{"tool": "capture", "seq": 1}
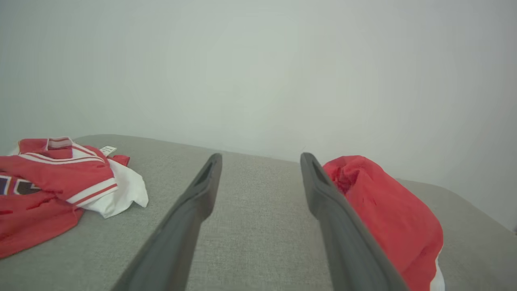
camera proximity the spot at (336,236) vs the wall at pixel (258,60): the spot at (336,236)
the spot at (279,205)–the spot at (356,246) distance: 27 cm
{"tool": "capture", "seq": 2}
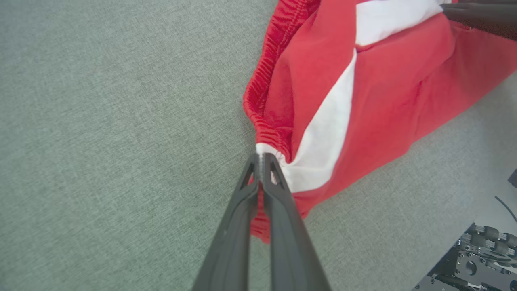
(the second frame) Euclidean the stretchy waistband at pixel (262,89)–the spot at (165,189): 10 cm
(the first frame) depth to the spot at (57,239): 21 cm
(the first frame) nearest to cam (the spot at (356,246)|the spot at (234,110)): the spot at (356,246)
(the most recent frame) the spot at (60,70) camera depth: 14 cm
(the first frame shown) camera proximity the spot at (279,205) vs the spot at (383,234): the spot at (383,234)
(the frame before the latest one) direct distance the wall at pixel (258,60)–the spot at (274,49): 5 cm
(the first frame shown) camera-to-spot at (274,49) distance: 56 cm
